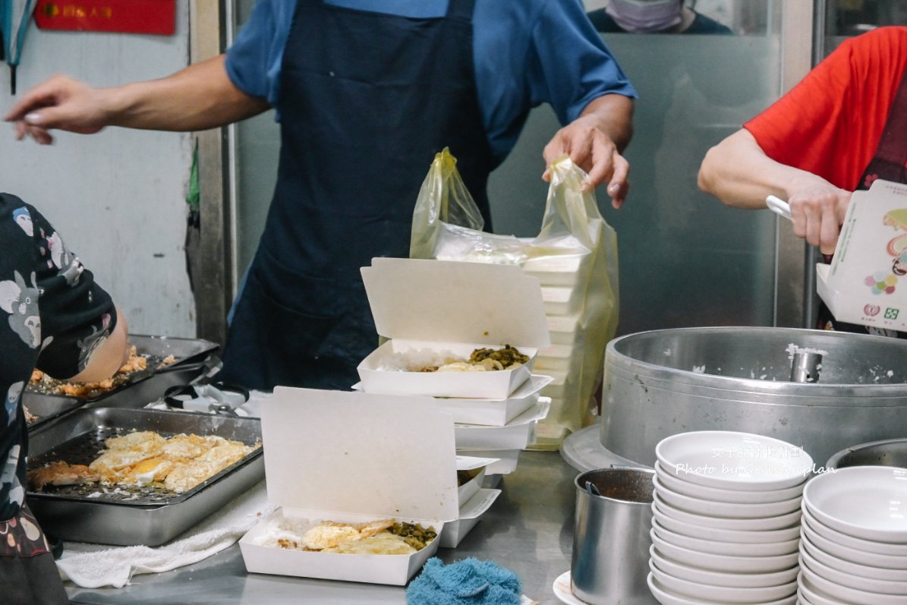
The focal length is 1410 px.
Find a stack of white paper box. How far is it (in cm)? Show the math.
Pixel: (458, 332)
Edge pixels: (398, 259), (530, 441)
Apparent size = sqrt((530 - 398)^2 + (441 - 259)^2) = 225 px
Physical size ≈ 23.9 cm
Depth = focal length * physical size / apparent size = 1410 * 23.9 / 225 = 149.8 cm
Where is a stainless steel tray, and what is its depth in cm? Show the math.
Pixel: (134, 502)
Edge pixels: (29, 493), (263, 461)
Apparent size = sqrt((263 - 29)^2 + (493 - 461)^2) = 236 px
Physical size ≈ 23.5 cm
Depth = focal length * physical size / apparent size = 1410 * 23.5 / 236 = 140.4 cm
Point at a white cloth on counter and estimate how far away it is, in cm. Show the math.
Pixel: (168, 553)
Edge pixels: (64, 578), (272, 510)
Apparent size = sqrt((272 - 64)^2 + (578 - 510)^2) = 219 px
Physical size ≈ 20.7 cm
Depth = focal length * physical size / apparent size = 1410 * 20.7 / 219 = 133.3 cm
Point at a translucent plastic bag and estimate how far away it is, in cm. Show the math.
Pixel: (557, 269)
Edge pixels: (445, 149), (600, 378)
Apparent size = sqrt((600 - 445)^2 + (378 - 149)^2) = 277 px
Physical size ≈ 31.8 cm
Depth = focal length * physical size / apparent size = 1410 * 31.8 / 277 = 161.9 cm
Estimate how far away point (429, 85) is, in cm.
215.7
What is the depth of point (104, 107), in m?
2.105
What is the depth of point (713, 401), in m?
1.306
